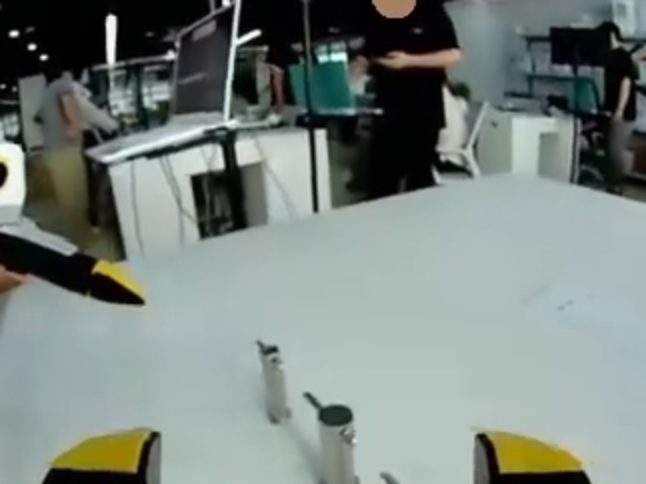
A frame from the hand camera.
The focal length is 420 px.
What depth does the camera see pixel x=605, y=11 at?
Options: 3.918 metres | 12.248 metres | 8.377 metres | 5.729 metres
3.918 metres
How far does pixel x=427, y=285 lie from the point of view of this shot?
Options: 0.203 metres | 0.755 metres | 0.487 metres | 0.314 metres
0.487 metres
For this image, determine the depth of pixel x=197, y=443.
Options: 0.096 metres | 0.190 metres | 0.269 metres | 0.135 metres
0.269 metres
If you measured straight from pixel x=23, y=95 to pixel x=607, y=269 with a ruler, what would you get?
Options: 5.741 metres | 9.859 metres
5.741 metres
